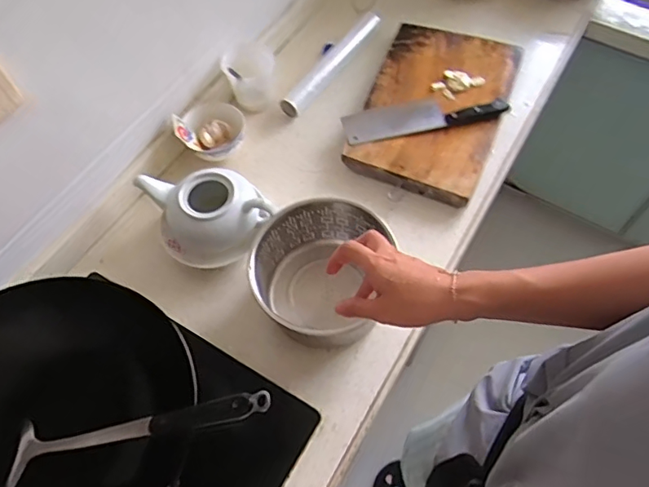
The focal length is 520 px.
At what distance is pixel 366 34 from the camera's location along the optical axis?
108.4 cm

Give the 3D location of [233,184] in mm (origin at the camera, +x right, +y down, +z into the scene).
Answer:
(-146, -95, 838)

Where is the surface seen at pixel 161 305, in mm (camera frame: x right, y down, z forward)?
(-257, 97, 832)

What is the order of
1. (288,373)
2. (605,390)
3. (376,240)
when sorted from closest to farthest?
(605,390) < (376,240) < (288,373)

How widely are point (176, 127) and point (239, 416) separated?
1.795 feet

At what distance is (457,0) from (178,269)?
2.921 feet

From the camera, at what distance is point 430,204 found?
0.903 metres

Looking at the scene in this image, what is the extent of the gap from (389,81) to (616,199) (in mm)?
936

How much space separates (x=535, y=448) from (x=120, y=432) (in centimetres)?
42.1

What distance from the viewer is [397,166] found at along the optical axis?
2.941ft

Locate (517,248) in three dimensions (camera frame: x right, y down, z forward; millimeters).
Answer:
(636, 16, 1690)

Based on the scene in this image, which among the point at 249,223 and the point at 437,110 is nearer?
the point at 249,223

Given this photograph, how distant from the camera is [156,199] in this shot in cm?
83.7

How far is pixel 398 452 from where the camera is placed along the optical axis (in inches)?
53.81

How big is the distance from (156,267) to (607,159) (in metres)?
1.239

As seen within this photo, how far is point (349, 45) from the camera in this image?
105.7 cm

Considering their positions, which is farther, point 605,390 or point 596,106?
point 596,106

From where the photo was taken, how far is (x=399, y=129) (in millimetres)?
941

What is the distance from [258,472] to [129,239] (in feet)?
1.372

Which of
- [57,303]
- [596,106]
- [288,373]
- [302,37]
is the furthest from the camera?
[596,106]

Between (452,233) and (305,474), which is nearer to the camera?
(305,474)

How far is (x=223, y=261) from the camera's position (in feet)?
2.717

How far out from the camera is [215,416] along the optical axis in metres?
0.549
